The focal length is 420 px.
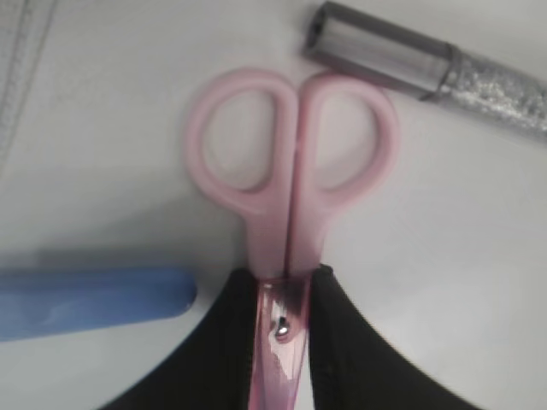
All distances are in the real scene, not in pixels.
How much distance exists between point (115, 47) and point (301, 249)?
0.063m

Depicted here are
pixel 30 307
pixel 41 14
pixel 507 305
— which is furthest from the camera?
pixel 507 305

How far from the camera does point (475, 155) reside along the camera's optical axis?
11.2cm

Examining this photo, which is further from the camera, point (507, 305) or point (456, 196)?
point (507, 305)

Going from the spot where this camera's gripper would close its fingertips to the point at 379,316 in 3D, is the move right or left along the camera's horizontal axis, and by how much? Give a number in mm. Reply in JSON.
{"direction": "right", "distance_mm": 31}

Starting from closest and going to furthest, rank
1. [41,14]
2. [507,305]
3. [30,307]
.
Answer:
[41,14]
[30,307]
[507,305]

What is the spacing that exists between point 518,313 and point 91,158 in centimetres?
13.9

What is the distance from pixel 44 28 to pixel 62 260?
0.054 m

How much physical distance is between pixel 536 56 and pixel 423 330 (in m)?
0.086

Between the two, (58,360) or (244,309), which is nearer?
(244,309)

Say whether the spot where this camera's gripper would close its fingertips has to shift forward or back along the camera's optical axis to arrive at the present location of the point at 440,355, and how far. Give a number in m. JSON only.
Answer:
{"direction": "forward", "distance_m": 0.022}

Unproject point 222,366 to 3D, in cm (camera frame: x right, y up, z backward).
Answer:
(-0.9, -3.0, -7.3)

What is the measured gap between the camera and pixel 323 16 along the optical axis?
0.292 ft

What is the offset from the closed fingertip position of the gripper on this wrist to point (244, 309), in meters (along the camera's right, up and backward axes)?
(-0.009, 0.005, 0.026)

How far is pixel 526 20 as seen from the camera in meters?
0.100

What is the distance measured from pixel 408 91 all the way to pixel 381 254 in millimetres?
47

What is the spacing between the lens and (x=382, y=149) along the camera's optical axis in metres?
0.104

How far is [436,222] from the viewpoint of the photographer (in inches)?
4.70

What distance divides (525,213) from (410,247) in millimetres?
35

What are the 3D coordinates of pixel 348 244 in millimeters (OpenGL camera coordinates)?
(20, -15, -115)

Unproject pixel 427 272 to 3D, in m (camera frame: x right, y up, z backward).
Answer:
(0.046, -0.025, -0.126)

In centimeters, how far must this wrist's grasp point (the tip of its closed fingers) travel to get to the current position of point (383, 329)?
3.6

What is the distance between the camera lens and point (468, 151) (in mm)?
111

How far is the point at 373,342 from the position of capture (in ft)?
0.267

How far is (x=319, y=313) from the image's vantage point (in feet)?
0.307

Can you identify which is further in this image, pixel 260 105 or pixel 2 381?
pixel 2 381

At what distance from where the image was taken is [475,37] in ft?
0.327
